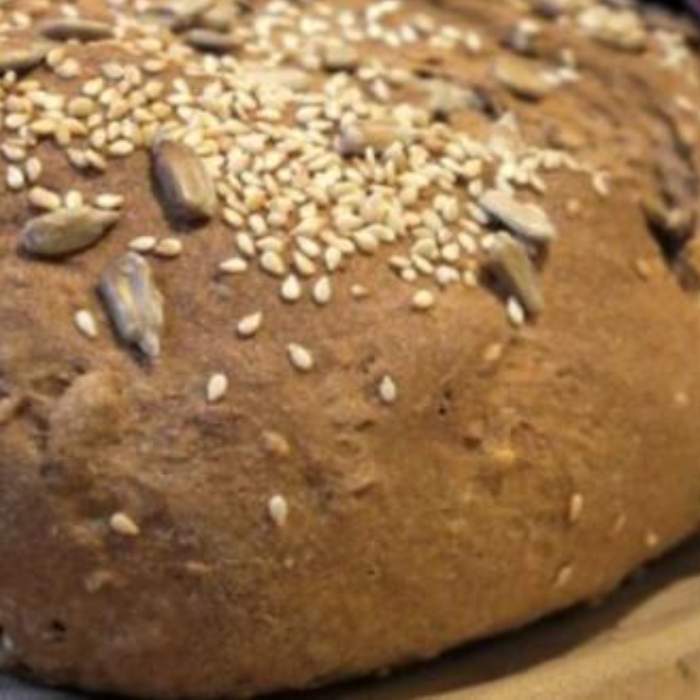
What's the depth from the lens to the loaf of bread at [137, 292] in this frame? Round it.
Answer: 13 inches
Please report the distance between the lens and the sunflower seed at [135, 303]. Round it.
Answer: 13 inches
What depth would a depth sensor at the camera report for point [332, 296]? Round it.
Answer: 14 inches
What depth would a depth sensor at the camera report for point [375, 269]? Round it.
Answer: 14 inches
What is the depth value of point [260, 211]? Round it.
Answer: 14 inches
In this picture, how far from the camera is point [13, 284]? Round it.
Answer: 13 inches
